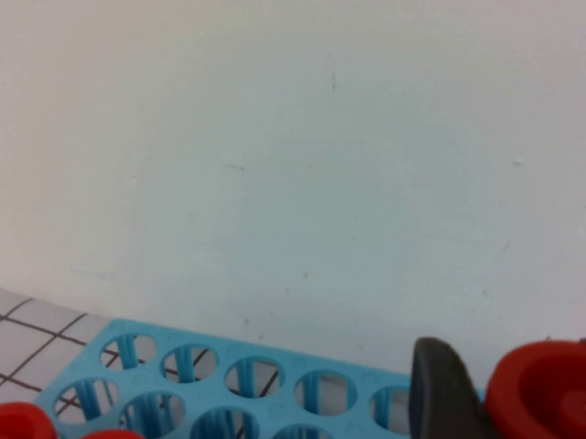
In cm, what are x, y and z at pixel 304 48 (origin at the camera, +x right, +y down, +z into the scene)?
(0.8, -8.2, 25.3)

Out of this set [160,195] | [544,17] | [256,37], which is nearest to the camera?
[544,17]

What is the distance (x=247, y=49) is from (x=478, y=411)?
218 mm

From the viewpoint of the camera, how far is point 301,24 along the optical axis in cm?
24.9

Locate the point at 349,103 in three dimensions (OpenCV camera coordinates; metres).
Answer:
(0.030, -0.057, 0.258)

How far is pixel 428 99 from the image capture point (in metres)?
0.244

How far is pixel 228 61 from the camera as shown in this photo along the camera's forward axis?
0.271 meters

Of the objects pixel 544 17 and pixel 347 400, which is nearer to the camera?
pixel 544 17

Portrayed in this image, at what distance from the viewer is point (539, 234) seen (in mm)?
253

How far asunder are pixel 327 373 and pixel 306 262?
0.067 m

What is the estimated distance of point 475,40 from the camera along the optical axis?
0.742 ft

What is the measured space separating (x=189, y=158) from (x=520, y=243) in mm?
177

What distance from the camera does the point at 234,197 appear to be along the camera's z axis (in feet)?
1.014

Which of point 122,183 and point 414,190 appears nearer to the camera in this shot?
point 414,190

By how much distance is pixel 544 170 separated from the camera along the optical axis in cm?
24.0

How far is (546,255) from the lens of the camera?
257 mm

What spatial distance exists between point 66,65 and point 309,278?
18.1cm

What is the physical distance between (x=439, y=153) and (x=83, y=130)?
8.07 inches

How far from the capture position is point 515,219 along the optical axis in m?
0.254

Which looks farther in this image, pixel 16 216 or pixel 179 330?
pixel 16 216

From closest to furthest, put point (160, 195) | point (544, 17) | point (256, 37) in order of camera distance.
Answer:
point (544, 17)
point (256, 37)
point (160, 195)

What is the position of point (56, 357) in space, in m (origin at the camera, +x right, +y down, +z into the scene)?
(-0.149, 0.085, 0.363)

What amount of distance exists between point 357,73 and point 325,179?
5.6cm
